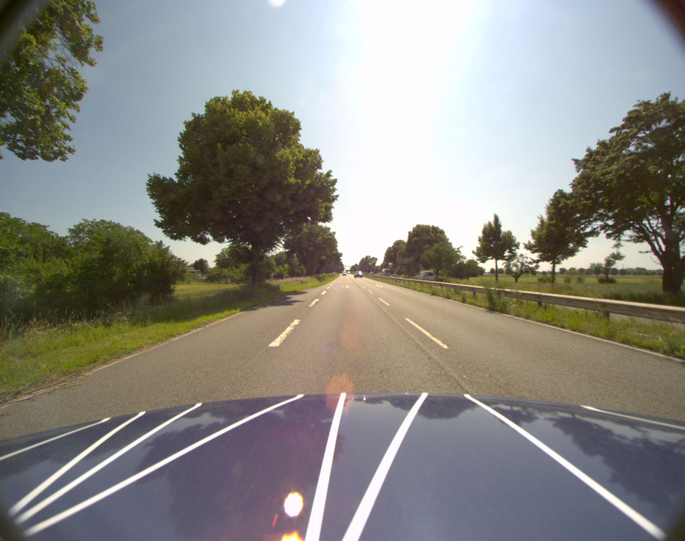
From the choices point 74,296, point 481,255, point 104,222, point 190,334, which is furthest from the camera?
point 104,222

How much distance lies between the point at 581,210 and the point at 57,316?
30025 millimetres

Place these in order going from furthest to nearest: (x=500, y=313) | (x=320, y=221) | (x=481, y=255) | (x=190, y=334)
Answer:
(x=481, y=255) → (x=320, y=221) → (x=500, y=313) → (x=190, y=334)

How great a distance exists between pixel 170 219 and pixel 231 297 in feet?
23.1

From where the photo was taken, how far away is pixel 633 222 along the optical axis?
15297mm

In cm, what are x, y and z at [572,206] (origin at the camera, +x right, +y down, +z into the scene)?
(1506, -438, 1582)

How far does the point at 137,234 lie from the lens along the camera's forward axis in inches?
1872

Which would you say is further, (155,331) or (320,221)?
(320,221)

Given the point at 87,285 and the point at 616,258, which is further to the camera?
the point at 616,258

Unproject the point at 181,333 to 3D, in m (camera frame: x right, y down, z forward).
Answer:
(-4.58, 1.70, 6.80)

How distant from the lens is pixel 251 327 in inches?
298

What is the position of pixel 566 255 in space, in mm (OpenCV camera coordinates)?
(22916, -1852, 24780)

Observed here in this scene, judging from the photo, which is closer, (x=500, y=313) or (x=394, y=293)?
(x=500, y=313)

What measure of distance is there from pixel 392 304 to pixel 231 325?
713cm

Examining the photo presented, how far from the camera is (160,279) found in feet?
56.3

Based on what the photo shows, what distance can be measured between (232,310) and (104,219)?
60.7 m

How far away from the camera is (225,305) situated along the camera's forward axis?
12130 mm

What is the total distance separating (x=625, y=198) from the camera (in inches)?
599

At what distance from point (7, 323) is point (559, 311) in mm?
20617

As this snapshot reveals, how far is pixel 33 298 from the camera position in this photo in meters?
10.8

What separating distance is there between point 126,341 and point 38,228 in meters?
78.7

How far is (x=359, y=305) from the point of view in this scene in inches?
456

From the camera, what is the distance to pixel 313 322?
8.11 meters
